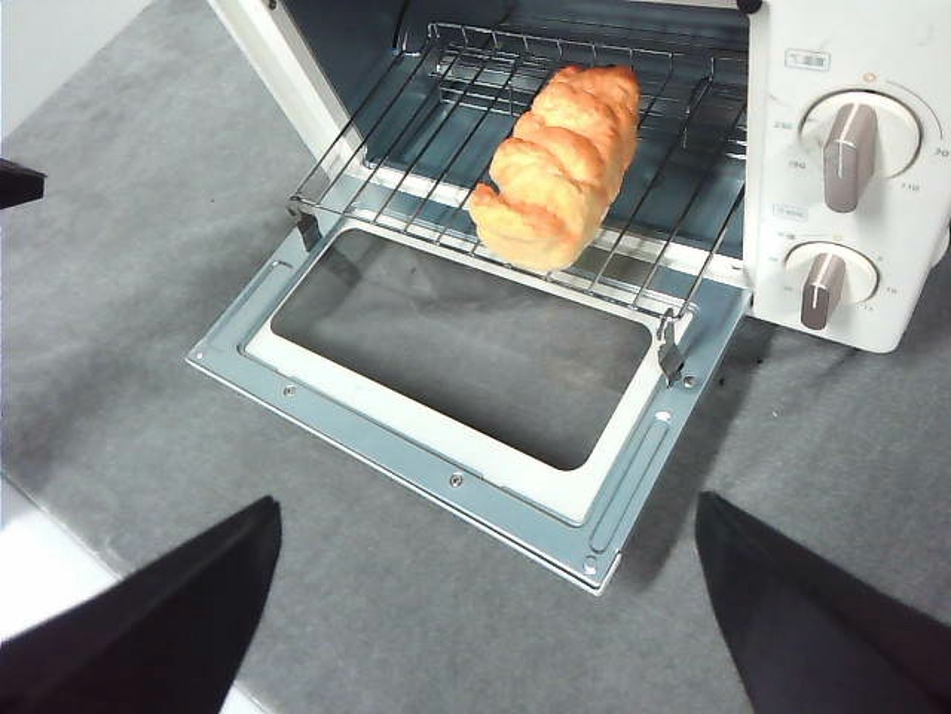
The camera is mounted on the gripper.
Estimate the gripper-frame move that brings the fingertips to the bread.
A: 0.03 metres right, 0.04 metres down and 0.21 metres forward
B: 0.03 metres left, 0.04 metres up and 0.21 metres forward
C: 0.03 metres right, 0.04 metres up and 0.21 metres forward
D: 0.03 metres left, 0.04 metres down and 0.21 metres forward
C: 0.03 metres right, 0.04 metres up and 0.21 metres forward
Current distance from fingertips to the oven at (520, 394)?
A: 0.41 metres
B: 0.27 metres
B: 0.27 metres
